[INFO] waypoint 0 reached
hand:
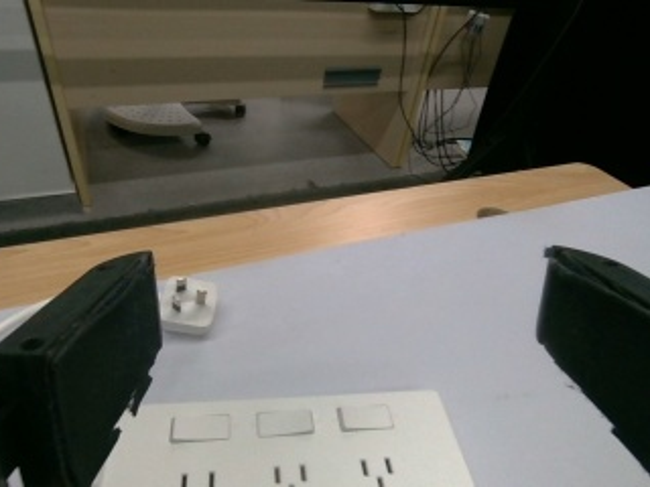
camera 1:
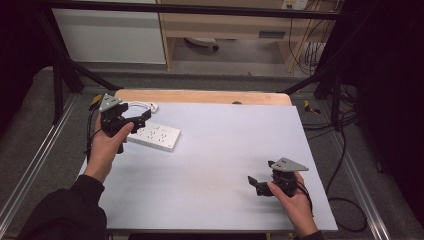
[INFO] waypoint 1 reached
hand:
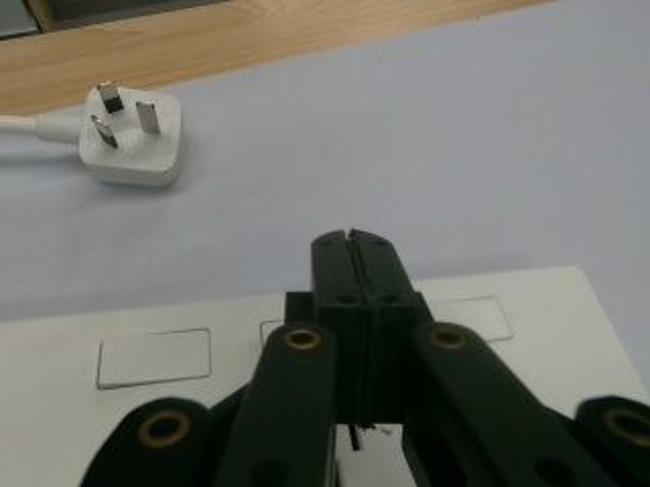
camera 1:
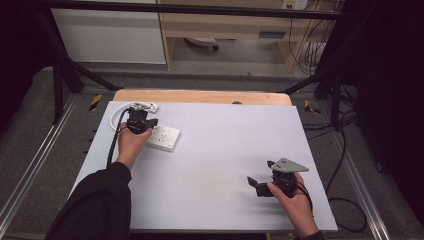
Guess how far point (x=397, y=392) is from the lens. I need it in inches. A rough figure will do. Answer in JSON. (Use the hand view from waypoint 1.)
{"answer_in": 3}
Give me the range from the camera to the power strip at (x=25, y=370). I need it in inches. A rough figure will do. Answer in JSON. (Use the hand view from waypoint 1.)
{"answer_in": 4}
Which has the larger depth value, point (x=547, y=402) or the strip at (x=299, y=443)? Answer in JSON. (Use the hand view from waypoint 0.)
{"answer": "point (x=547, y=402)"}
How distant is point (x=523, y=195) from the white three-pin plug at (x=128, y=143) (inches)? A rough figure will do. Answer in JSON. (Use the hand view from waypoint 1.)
{"answer_in": 7}
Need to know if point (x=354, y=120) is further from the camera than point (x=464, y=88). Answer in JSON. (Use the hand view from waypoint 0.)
{"answer": true}
